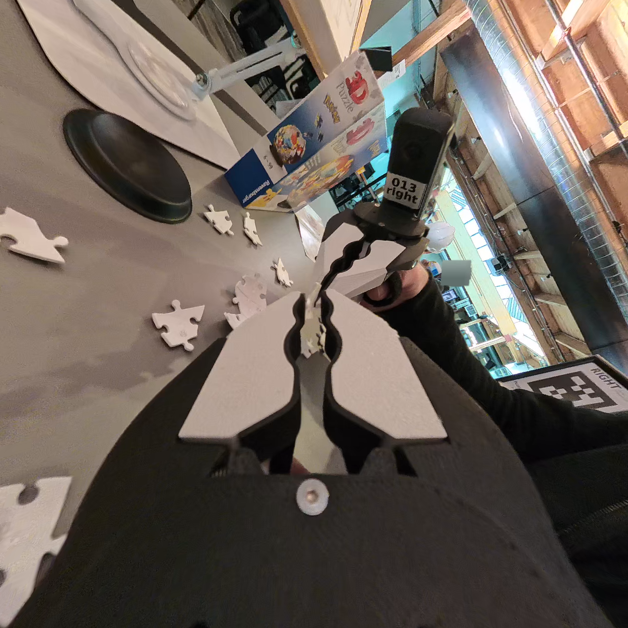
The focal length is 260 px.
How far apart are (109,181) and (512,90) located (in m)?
4.688

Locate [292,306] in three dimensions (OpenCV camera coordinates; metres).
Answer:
(-0.009, -0.003, 0.112)

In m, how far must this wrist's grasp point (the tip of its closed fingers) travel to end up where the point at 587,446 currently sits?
0.420

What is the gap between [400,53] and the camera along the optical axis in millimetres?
3678

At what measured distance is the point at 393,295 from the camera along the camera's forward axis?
8.98 inches

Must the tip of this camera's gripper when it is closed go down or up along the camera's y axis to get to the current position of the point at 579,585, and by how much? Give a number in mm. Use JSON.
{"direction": "down", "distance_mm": 54}

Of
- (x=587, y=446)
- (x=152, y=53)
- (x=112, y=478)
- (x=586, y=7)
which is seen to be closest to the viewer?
(x=112, y=478)

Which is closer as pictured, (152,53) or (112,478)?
(112,478)

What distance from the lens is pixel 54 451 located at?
10.5 centimetres

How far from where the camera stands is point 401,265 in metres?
0.210

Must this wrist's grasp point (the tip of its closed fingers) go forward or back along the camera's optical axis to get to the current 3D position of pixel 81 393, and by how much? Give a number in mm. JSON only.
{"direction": "back", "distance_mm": 23}

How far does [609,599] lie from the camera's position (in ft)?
0.620

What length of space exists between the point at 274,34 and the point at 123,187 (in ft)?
10.853

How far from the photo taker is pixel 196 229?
238 mm

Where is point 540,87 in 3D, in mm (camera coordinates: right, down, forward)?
(2601, -2601, 3025)

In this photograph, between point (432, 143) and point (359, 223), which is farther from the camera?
point (359, 223)

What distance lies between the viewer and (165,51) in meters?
0.324

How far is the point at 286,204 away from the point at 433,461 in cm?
42.1

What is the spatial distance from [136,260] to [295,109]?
0.233 m

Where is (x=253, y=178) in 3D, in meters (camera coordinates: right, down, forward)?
(-0.072, -0.163, 0.316)

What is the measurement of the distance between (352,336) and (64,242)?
155 mm

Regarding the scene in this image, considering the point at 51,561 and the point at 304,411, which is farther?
the point at 304,411

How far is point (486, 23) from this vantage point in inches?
121.19

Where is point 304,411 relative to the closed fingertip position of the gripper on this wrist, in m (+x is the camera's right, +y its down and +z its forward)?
(-0.010, 0.106, 0.115)

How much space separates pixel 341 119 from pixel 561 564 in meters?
0.335

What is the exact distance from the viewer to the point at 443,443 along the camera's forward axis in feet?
0.203

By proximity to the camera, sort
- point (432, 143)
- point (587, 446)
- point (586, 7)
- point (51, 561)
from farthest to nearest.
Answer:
point (586, 7)
point (587, 446)
point (432, 143)
point (51, 561)
